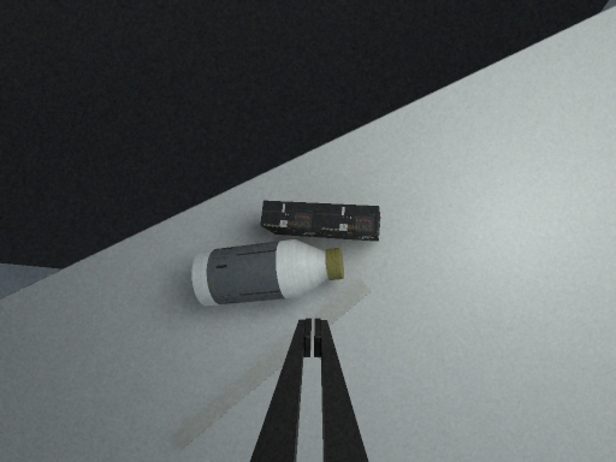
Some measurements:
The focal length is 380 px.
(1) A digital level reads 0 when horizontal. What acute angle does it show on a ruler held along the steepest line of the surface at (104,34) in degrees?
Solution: 90
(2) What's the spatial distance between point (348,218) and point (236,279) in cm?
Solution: 12
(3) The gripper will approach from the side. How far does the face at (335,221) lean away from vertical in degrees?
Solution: 90
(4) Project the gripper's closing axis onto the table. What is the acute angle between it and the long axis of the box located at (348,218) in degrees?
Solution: 4
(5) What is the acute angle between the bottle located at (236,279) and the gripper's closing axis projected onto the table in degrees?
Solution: 7
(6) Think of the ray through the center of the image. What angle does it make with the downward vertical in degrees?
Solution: 16
